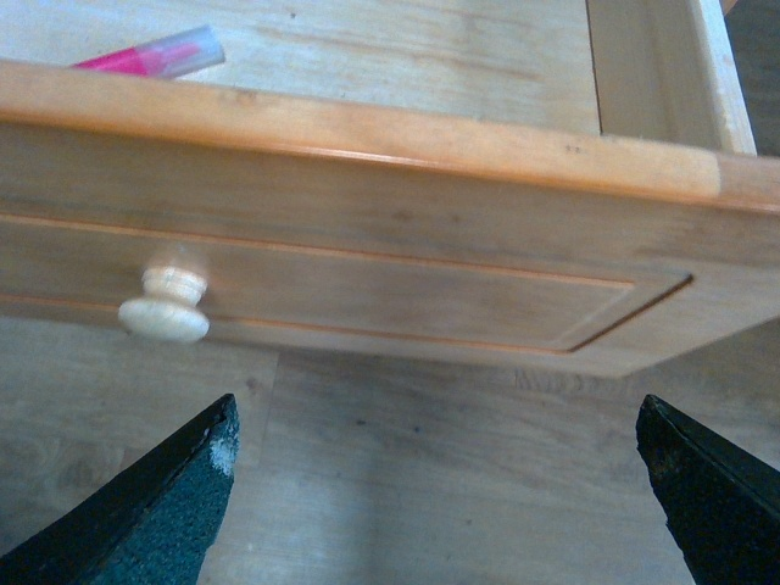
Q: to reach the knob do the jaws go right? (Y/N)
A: N
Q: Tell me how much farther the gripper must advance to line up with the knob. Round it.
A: Around 4 centimeters
